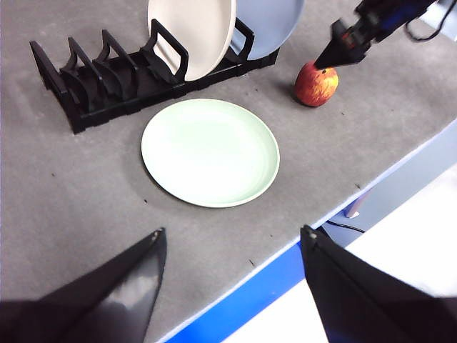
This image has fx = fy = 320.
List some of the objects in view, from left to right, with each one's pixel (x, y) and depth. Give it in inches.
black dish rack: [117, 83]; 20.1 in
white plate: [205, 28]; 20.5 in
white plate: [208, 153]; 19.2 in
white plate: [272, 22]; 23.4 in
red apple: [313, 87]; 22.2 in

